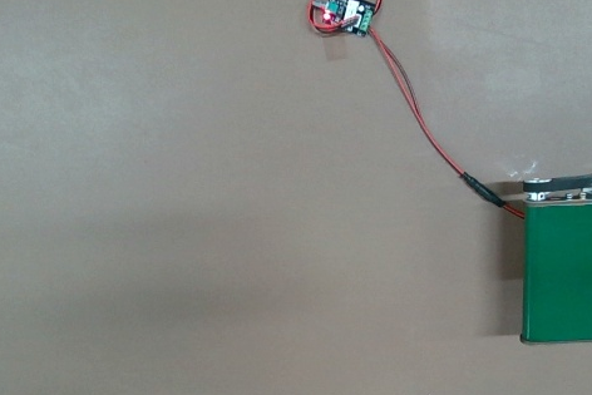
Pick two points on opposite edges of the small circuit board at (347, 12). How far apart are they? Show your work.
Real size ~ 5.0 cm
Opposite edges: (326, 5), (371, 21)
Apparent size = sqrt((371 - 326)**2 + (21 - 5)**2) = 48 px
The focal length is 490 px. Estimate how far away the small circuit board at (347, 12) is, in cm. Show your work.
Depth = focal length * real size / apparent size = 490 * 5.0 / 48 = 51.0 cm
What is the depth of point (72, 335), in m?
0.608
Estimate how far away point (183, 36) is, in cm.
53.1
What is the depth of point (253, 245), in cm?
57.9
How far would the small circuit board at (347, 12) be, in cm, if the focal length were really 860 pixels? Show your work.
Depth = focal length * real size / apparent size = 860 * 5.0 / 48 = 89.6 cm
